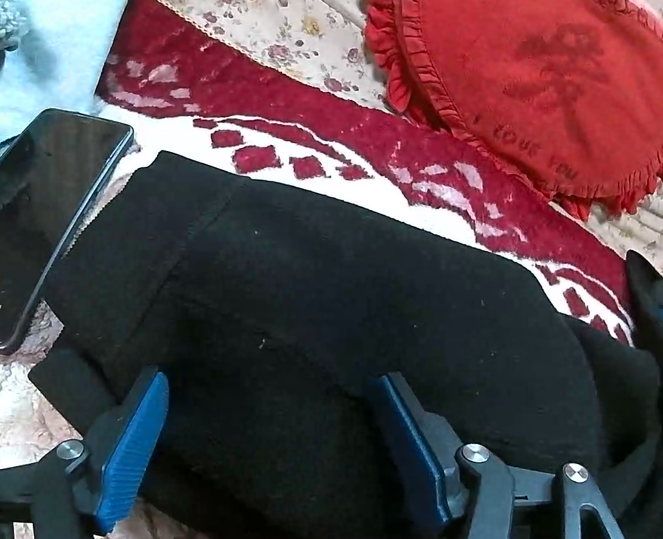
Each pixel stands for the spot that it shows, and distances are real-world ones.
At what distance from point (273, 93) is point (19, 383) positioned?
278mm

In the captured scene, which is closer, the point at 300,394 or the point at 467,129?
the point at 300,394

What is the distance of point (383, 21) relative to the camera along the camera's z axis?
34.5 centimetres

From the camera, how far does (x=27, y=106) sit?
173 millimetres

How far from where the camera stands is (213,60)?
11.46 inches

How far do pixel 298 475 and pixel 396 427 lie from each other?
0.107 ft

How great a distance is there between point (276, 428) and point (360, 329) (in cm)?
4.4

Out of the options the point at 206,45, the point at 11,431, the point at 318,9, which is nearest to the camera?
the point at 11,431

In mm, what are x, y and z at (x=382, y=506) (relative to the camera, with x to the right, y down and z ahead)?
(18, 70, 96)

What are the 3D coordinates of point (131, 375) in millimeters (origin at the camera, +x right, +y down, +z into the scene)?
(-67, 36, 110)

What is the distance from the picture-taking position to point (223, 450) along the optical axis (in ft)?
0.331

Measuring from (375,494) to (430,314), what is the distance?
0.067 meters

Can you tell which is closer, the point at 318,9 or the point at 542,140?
the point at 542,140

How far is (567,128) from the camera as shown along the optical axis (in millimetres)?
312

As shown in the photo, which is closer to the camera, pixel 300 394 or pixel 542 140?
pixel 300 394

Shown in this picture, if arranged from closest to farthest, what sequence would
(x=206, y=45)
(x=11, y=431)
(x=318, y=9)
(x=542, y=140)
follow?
(x=11, y=431) < (x=206, y=45) < (x=542, y=140) < (x=318, y=9)

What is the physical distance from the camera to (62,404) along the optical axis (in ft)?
0.346

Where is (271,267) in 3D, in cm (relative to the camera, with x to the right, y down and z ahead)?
(-2.1, -0.1, 13.3)

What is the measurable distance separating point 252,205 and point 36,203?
123 millimetres

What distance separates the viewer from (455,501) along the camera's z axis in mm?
65

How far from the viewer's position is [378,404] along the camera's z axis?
0.108m

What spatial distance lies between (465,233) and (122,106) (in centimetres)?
25.6

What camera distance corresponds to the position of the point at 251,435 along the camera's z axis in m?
0.104
